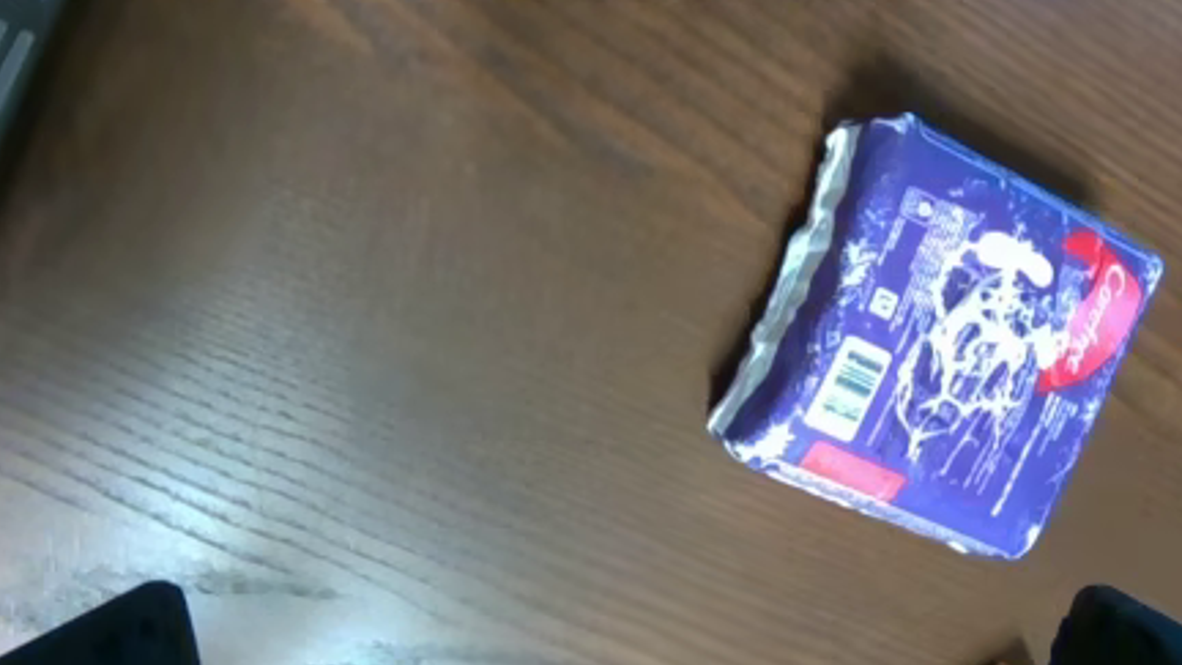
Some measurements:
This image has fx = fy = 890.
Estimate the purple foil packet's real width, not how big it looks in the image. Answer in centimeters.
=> 12.5 cm
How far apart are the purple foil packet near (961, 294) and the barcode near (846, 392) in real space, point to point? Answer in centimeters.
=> 5.2 cm
